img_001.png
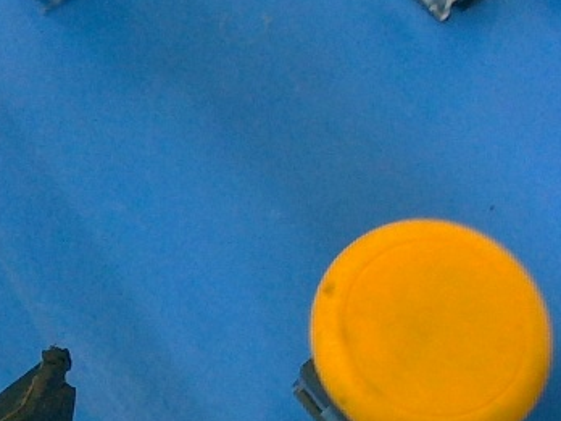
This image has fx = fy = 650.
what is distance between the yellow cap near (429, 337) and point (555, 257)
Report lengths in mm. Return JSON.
{"value_mm": 99}
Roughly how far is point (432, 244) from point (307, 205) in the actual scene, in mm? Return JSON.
{"value_mm": 88}
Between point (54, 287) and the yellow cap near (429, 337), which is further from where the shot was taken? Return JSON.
{"value": "point (54, 287)"}
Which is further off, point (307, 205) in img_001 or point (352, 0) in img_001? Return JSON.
{"value": "point (352, 0) in img_001"}
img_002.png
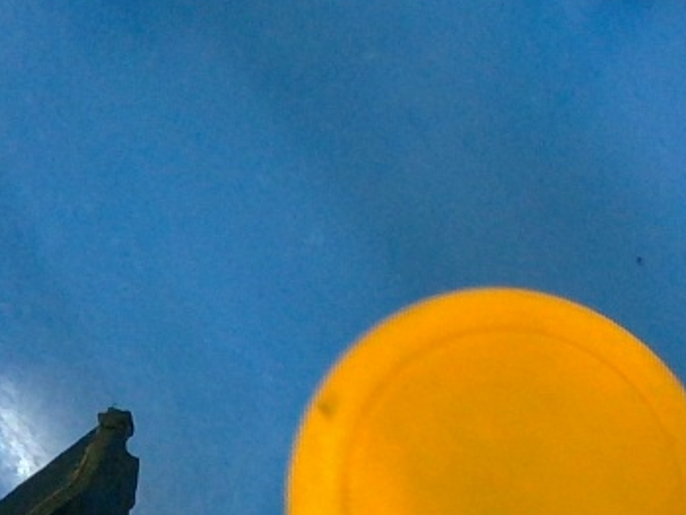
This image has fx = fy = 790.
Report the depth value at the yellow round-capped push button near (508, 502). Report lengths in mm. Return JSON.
{"value_mm": 64}
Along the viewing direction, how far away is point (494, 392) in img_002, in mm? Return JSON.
{"value_mm": 68}
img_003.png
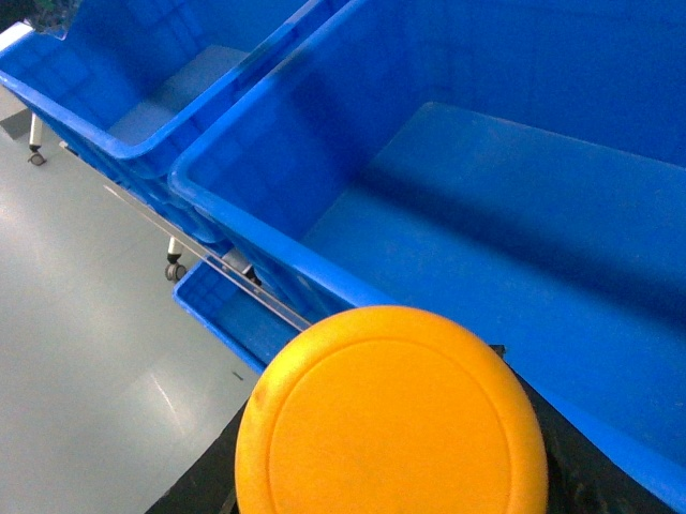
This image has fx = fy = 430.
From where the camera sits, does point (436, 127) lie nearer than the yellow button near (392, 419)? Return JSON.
{"value": false}
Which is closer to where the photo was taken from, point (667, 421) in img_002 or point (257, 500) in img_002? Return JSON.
{"value": "point (667, 421) in img_002"}
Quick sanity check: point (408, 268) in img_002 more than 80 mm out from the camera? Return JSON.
{"value": true}
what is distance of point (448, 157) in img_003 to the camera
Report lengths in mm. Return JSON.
{"value_mm": 468}
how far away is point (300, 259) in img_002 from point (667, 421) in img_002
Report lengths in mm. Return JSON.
{"value_mm": 95}
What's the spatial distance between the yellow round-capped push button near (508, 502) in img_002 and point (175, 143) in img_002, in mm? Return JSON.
{"value_mm": 120}
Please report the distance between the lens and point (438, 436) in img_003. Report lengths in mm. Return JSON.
{"value_mm": 62}
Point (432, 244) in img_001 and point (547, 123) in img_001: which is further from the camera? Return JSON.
{"value": "point (547, 123) in img_001"}
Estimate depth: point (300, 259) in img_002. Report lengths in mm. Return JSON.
{"value_mm": 153}
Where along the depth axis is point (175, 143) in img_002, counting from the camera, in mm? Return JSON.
{"value_mm": 165}
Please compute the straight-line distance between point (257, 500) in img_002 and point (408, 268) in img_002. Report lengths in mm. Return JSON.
{"value_mm": 51}
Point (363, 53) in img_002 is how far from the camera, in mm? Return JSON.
{"value_mm": 173}
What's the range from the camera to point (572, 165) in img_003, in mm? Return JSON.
{"value_mm": 416}
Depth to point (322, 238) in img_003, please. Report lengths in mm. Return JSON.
{"value_mm": 462}
